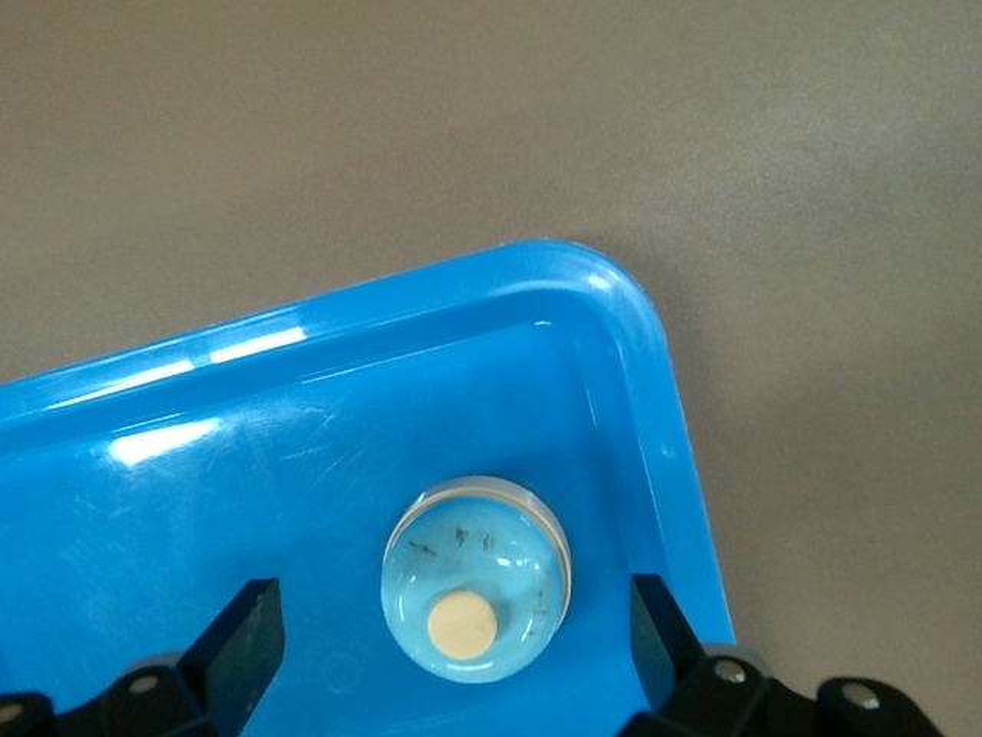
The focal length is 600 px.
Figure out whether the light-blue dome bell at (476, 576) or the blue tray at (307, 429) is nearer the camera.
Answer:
The light-blue dome bell.
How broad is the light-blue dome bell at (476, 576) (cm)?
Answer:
roughly 6.1 cm
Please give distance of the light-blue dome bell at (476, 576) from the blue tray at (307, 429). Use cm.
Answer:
My estimate is 8.3 cm.
